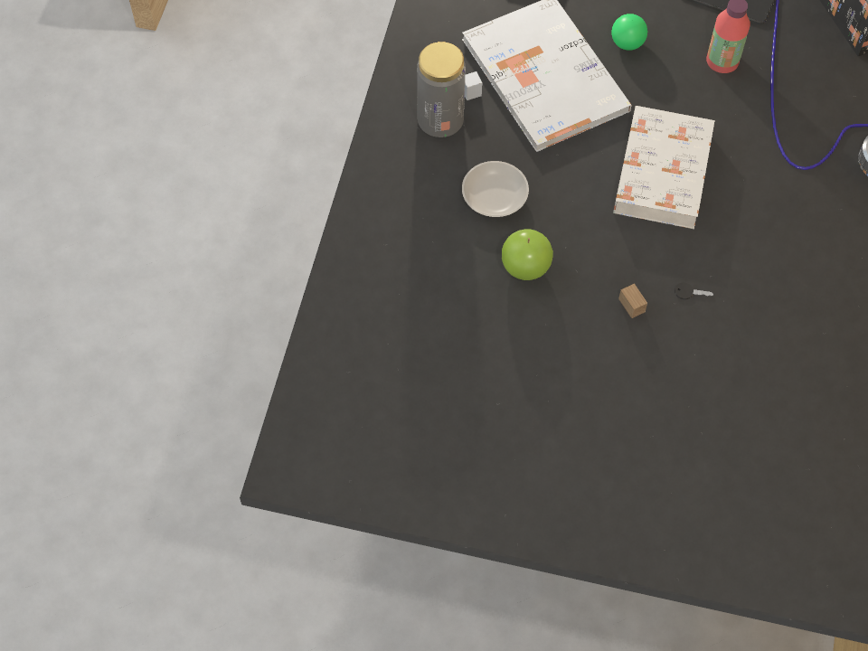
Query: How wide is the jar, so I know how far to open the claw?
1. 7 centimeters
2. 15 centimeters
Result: 1
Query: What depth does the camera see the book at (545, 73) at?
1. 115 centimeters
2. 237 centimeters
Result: 2
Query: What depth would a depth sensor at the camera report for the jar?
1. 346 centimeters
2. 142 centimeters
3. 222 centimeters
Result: 3
